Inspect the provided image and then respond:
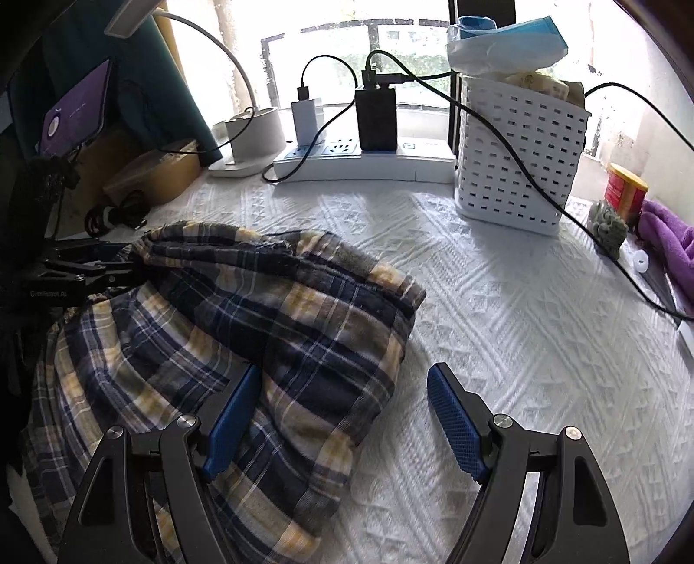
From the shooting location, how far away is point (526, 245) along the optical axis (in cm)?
16.5

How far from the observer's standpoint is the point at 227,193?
267 millimetres

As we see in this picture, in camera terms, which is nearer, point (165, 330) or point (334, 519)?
point (334, 519)

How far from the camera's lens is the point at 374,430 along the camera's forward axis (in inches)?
4.23

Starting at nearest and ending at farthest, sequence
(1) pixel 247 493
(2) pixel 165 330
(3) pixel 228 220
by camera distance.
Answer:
(1) pixel 247 493 < (2) pixel 165 330 < (3) pixel 228 220

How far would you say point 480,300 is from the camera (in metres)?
0.14

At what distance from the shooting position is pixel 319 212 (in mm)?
215

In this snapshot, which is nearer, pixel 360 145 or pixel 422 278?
pixel 422 278

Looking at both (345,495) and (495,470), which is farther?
(345,495)

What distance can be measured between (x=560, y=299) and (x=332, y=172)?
22.7 cm

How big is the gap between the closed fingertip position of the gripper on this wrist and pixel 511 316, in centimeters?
9.9

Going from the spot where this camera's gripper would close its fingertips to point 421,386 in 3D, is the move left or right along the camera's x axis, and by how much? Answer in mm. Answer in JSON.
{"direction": "right", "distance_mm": 36}

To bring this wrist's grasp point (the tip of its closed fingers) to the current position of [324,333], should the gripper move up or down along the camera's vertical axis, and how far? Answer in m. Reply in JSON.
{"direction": "up", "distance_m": 0.023}

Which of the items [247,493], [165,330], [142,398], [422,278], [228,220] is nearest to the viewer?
[247,493]

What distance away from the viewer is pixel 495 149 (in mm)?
140

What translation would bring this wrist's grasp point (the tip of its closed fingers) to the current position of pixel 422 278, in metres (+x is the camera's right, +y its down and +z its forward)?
(0.047, -0.048, 0.029)

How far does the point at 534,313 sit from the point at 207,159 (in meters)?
0.43

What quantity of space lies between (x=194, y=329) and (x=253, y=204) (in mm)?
157

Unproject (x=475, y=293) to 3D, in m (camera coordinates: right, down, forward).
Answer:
(0.078, -0.003, 0.146)

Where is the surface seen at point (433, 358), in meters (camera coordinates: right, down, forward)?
(0.045, 0.030, 0.125)

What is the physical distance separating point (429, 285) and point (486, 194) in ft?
0.30

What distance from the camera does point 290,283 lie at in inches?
4.43

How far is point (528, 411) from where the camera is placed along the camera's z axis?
98 mm

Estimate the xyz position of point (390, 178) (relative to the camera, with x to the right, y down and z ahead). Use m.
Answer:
(0.045, -0.115, 0.238)

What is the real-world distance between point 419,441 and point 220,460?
8.1cm

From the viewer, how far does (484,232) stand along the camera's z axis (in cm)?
17.8

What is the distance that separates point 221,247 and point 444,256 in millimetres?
136
